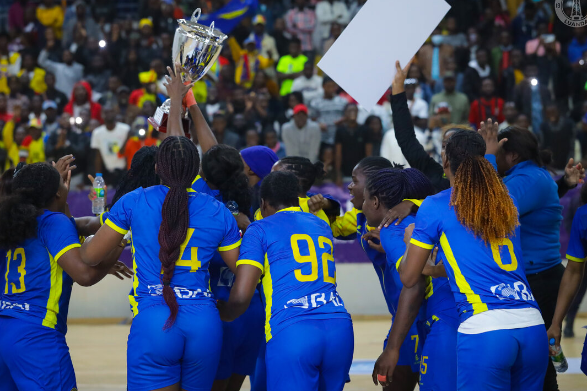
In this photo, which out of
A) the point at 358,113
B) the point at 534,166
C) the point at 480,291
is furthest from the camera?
the point at 358,113

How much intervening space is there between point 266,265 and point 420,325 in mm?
1068

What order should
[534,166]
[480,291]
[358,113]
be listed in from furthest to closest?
[358,113]
[534,166]
[480,291]

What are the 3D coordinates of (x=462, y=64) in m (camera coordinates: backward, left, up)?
(-26.03, -2.81, 2.18)

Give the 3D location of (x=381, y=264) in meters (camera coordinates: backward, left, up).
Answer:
(-9.54, -0.53, -0.42)

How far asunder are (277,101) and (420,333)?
17.2 m

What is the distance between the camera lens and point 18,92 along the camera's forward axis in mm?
28371

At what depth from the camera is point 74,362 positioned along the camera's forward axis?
17.0 m

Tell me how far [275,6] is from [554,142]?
9448mm

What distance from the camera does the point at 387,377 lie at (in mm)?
7987

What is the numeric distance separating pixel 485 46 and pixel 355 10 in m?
3.98

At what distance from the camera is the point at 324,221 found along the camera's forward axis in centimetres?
843

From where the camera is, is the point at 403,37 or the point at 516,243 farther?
the point at 403,37

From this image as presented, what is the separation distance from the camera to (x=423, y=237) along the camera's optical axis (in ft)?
24.2

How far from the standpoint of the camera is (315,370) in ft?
25.3

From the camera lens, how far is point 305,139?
2363 centimetres

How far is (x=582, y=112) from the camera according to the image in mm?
23956

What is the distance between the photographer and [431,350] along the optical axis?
315 inches

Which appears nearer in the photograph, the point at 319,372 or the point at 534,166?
the point at 319,372

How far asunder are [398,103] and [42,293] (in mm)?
2847

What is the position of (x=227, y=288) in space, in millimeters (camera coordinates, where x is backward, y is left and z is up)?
(-9295, 393, -555)

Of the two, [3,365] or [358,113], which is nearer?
[3,365]

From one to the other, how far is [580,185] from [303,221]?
1387cm
